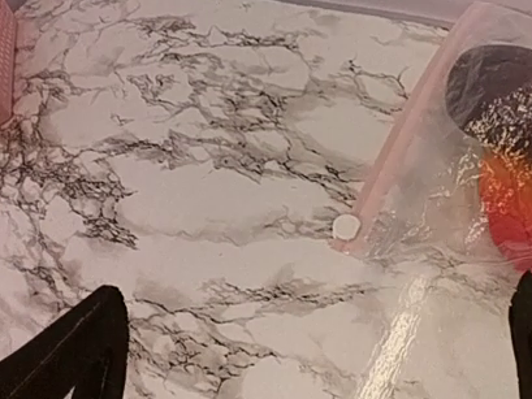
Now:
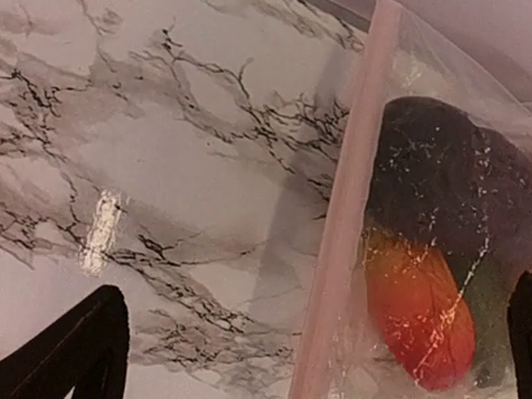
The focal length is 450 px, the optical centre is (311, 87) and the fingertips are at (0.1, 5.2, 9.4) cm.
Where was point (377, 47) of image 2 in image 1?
[459, 29]
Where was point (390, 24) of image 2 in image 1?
[474, 15]
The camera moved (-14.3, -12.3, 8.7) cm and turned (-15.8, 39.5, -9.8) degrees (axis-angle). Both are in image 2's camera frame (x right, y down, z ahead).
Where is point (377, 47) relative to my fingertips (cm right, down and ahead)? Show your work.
Same point in image 1: (459, 29)
Lens distortion: small
Without the rotation = (459, 29) rotated by (15.8, -39.5, 9.8) degrees = (155, -111)
Parallax in x = 155 − 377 = -222 px
Pixels from centre = 155 − 311 = -156 px
Depth = (focal length × move right − pixels from centre × move ahead) / parallax = (450 × (-14.3) − (-156) × 8.7) / (-222) = (-6435 − (-1357.2)) / (-222) = -5077.8 / (-222) = 22.9 cm
Right of the camera = (x − centre x) × depth / focal length = (377 − 311) × 22.9 / 450 = 3.4 cm
Down from the camera = (y − centre y) × depth / focal length = (47 − 87) × 22.9 / 450 = -2.0 cm
Offset = (right, down, depth) − fingertips = (3.4, -2.0, 22.9) − (0.1, 5.2, 9.4) = (3.3, -7.2, 13.5) cm
Between the fingers? no
